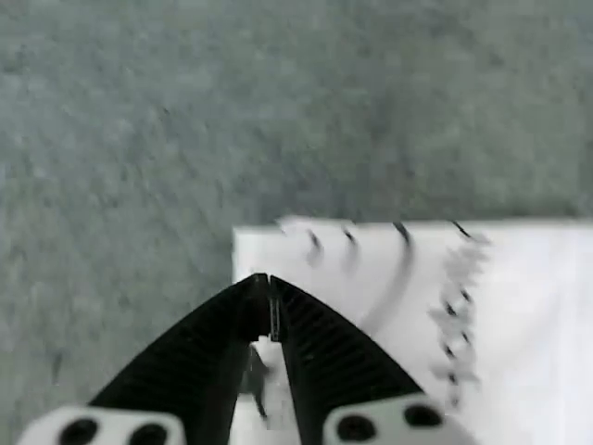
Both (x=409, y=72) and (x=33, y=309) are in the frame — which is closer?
(x=33, y=309)

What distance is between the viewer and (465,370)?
159 millimetres

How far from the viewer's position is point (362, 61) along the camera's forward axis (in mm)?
186

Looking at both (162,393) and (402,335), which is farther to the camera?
(402,335)

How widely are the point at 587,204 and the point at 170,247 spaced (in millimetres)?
197

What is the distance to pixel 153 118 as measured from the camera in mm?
165

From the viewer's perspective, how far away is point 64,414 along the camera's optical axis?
0.243 feet

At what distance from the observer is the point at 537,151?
0.203 m

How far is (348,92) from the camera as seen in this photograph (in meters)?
0.184

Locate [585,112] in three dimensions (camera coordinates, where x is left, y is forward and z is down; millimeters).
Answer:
(-150, 212, -52)

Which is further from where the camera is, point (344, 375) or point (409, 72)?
point (409, 72)

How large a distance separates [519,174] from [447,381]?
104 mm

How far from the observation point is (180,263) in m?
0.162

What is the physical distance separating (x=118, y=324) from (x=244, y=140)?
3.35 inches

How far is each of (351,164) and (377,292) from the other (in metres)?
0.055

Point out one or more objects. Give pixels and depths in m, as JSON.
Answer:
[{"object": "white shirt", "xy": [519, 352], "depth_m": 0.161}]

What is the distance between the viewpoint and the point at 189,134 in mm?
167

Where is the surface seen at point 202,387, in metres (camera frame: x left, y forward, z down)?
(0.017, 0.085, 0.034)
